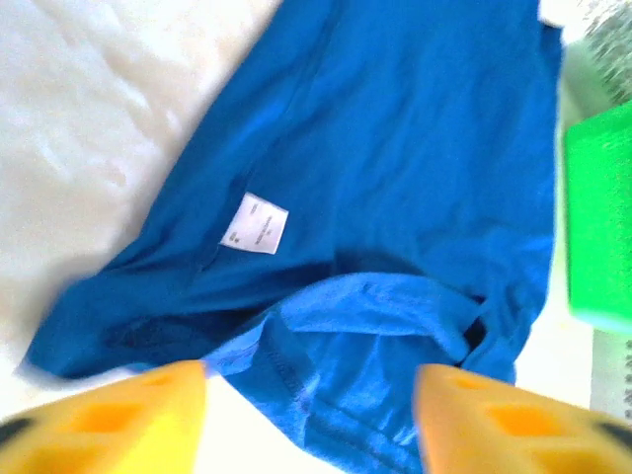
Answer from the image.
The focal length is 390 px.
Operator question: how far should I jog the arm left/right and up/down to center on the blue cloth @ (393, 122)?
5.9 centimeters to the right; 2.4 centimeters up.

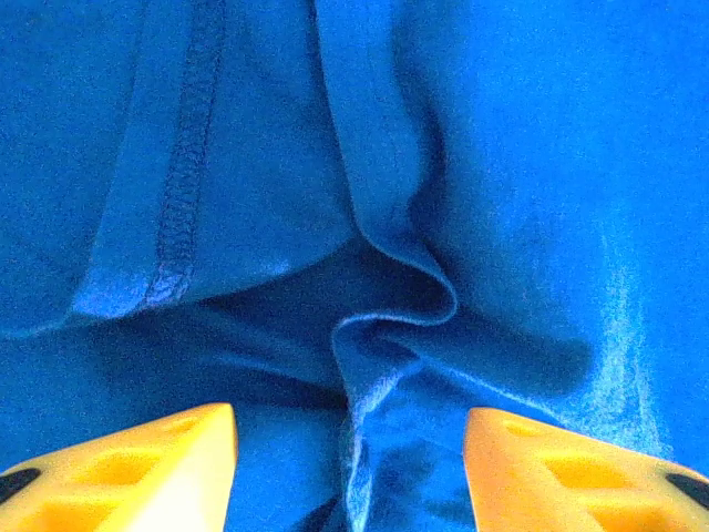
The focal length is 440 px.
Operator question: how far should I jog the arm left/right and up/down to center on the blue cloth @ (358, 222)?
0.2 centimeters to the right; 3.7 centimeters up.

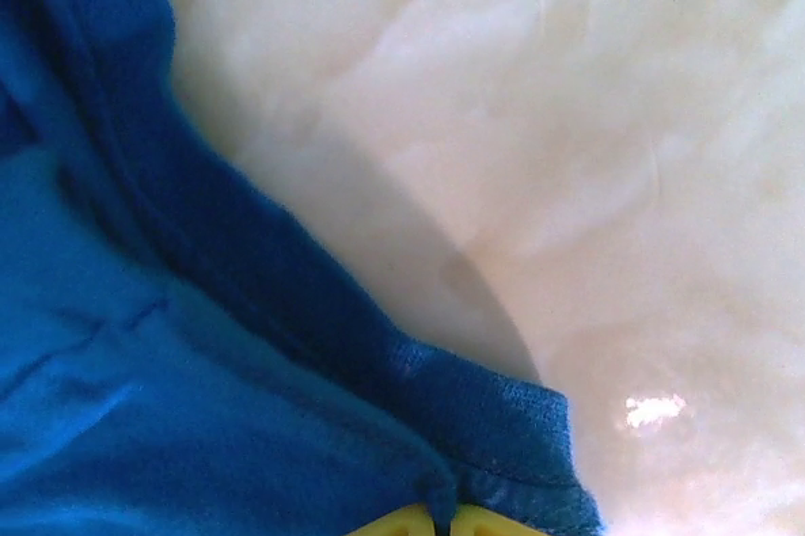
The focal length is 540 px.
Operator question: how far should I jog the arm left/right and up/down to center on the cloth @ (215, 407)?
4.1 centimeters to the left; 1.8 centimeters up.

